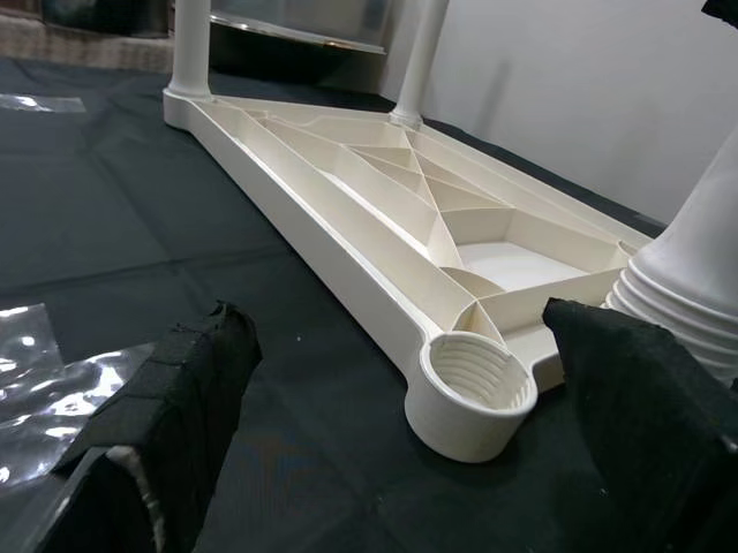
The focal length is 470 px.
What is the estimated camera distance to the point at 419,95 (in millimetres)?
702

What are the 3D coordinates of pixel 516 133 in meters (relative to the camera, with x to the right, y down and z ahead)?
(0.258, -0.256, 0.850)

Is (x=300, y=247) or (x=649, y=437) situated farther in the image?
(x=300, y=247)

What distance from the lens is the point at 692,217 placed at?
8.47 inches

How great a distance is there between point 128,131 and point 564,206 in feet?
1.571

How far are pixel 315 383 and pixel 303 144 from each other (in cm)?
33.7

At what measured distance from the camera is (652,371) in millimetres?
71

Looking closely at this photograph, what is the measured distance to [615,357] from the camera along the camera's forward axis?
0.079m

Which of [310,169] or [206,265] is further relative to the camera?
[310,169]

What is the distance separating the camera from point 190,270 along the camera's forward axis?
0.312 metres

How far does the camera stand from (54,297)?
10.18 inches

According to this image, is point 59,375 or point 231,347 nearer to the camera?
point 231,347

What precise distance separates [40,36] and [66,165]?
71.6cm

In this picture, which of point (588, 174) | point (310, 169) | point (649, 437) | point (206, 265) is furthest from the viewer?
point (588, 174)

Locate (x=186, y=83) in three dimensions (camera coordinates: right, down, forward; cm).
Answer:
(-21.2, -21.8, 53.5)

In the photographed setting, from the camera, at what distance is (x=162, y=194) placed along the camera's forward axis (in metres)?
0.396

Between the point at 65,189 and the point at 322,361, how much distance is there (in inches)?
10.19

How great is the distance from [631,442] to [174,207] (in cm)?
37.4

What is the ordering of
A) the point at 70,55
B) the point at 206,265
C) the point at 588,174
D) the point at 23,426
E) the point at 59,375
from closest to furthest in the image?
the point at 23,426 < the point at 59,375 < the point at 206,265 < the point at 588,174 < the point at 70,55

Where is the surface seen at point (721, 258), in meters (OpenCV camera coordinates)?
(0.152, -0.007, 0.205)

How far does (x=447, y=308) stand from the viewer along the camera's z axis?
0.280 m

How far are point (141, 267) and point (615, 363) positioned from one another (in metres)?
0.292

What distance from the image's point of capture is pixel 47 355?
0.733 feet
